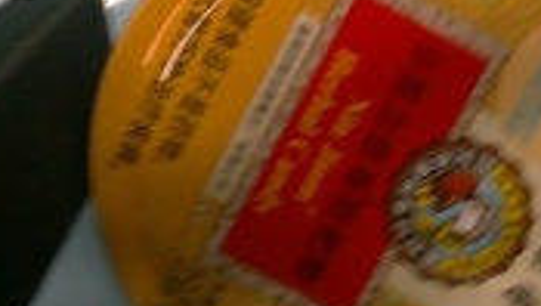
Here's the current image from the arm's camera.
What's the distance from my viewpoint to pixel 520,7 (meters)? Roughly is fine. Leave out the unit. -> 0.08
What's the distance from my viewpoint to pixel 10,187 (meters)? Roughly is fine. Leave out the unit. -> 0.07
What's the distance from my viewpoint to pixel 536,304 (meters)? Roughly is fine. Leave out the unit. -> 0.08
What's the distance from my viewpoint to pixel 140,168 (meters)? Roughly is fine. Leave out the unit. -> 0.08
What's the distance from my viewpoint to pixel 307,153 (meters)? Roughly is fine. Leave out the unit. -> 0.08
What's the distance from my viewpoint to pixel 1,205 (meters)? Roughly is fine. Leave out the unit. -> 0.07
